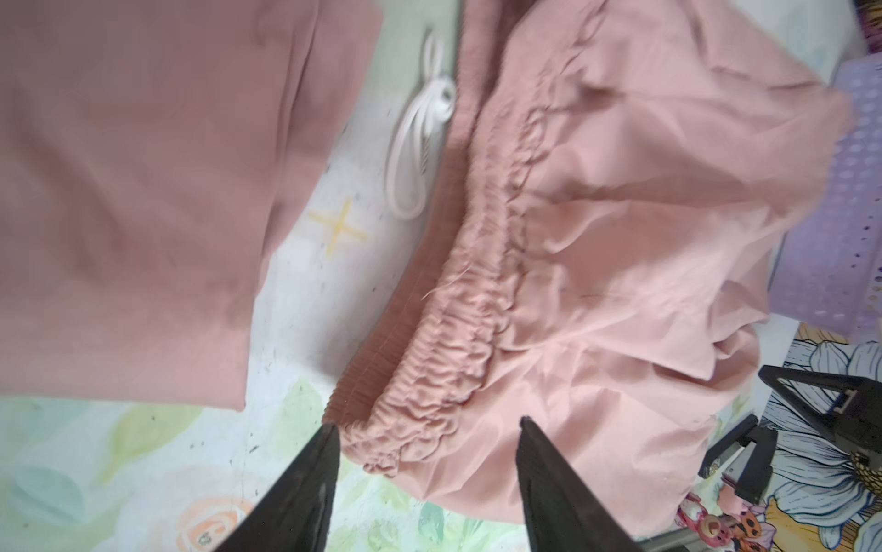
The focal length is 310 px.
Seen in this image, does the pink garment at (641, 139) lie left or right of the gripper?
Right.
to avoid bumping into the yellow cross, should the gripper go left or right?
Right.
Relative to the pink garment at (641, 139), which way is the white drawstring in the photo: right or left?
Left.
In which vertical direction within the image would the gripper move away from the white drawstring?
Down.
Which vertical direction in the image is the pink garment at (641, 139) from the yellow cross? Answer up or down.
Up.
